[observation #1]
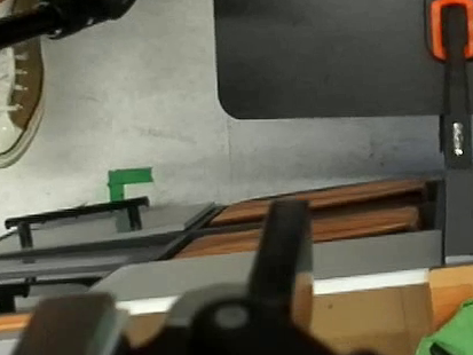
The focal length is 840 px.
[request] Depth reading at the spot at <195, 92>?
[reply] 1.45 metres
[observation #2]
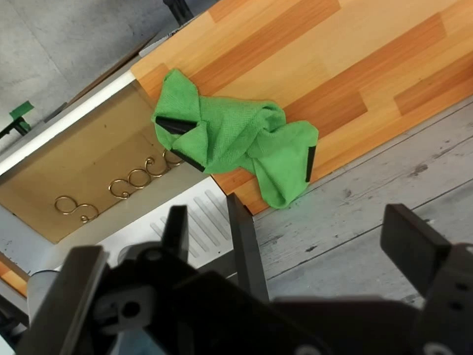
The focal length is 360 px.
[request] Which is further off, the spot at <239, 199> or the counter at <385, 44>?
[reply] The spot at <239, 199>
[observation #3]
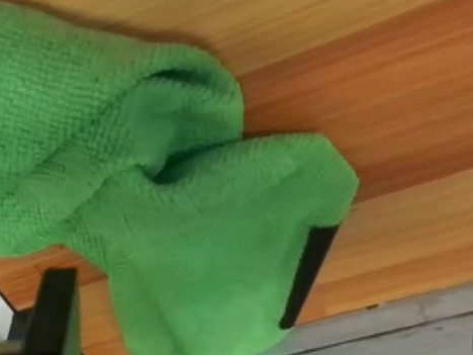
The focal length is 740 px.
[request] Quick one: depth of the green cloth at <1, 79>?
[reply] 0.20 metres
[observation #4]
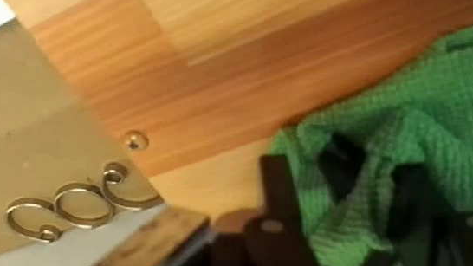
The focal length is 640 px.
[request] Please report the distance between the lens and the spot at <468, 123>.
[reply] 0.16 metres
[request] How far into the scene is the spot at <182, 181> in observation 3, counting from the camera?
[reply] 0.22 metres
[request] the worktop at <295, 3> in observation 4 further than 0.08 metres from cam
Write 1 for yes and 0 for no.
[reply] 1
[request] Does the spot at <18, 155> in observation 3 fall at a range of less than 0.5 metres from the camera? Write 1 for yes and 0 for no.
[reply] 1
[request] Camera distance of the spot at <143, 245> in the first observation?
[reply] 1.19 metres
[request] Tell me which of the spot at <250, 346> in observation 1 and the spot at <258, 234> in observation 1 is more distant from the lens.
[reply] The spot at <258, 234> in observation 1
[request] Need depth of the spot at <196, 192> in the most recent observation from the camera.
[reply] 0.21 metres
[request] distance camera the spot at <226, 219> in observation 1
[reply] 1.27 metres
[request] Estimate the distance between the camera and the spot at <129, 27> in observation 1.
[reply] 1.46 metres
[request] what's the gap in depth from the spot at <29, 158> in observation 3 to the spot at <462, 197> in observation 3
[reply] 0.05 metres
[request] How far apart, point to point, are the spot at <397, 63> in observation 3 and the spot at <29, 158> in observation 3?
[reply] 0.11 metres
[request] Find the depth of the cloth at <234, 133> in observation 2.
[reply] 0.40 metres
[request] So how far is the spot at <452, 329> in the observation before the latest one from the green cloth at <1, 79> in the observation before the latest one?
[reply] 0.17 metres
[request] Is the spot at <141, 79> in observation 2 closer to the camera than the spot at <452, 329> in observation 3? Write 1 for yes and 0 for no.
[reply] 0
